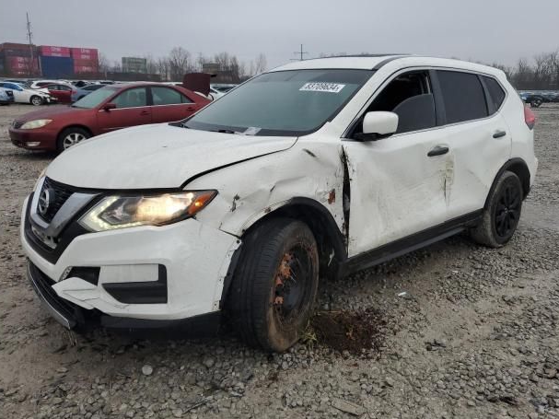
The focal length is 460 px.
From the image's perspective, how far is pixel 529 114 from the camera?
471 cm

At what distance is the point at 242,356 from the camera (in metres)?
2.66

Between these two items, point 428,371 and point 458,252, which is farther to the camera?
point 458,252

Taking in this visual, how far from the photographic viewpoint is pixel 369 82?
308 centimetres

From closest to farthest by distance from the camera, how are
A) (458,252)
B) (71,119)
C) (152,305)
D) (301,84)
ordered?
(152,305)
(301,84)
(458,252)
(71,119)

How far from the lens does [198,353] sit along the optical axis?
8.83 feet

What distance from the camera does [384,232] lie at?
10.0 ft

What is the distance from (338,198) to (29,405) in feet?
6.31

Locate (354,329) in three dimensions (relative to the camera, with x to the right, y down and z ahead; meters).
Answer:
(0.48, 0.76, 2.95)

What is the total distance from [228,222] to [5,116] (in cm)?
2134

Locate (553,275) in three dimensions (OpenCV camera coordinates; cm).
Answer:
(229, 56, 386)

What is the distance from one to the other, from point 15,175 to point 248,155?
662 centimetres

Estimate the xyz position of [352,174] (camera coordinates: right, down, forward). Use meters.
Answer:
(0.44, -0.21, 2.79)

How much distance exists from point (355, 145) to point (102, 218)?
5.04 feet

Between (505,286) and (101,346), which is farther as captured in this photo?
(505,286)

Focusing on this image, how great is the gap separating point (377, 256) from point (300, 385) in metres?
1.05

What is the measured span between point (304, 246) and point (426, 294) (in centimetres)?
140

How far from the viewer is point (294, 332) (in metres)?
2.69

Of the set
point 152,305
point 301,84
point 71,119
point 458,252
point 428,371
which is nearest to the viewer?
point 152,305

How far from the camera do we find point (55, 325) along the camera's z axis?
292 cm

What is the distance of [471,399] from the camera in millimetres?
2344

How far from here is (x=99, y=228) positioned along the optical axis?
216 centimetres

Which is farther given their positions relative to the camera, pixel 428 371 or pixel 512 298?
pixel 512 298
